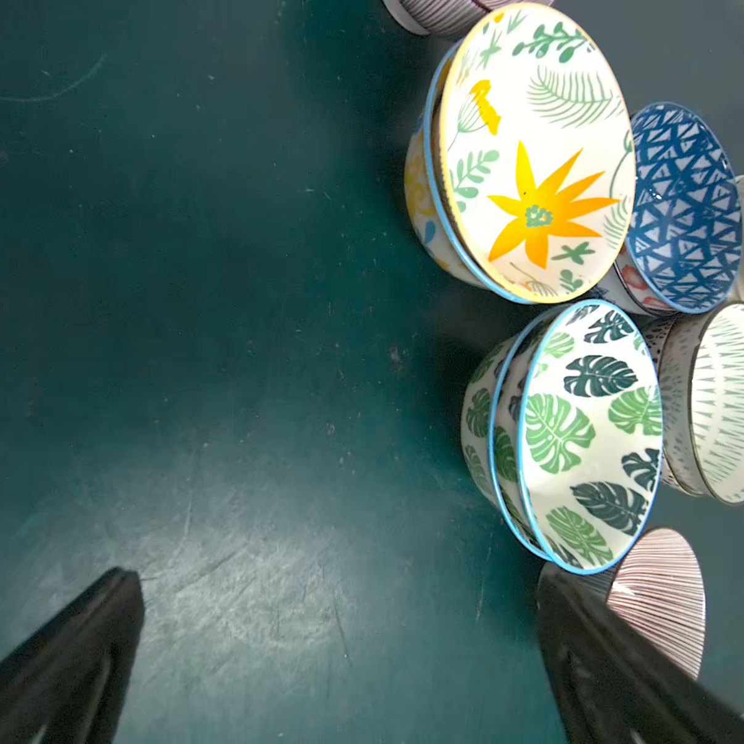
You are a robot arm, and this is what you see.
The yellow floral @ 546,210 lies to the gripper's right.
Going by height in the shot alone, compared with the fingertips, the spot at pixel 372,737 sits lower.
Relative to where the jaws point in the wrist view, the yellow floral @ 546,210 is 5.4 cm up.
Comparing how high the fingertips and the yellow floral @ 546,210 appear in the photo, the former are lower.
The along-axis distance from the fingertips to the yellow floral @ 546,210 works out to 17.8 cm.
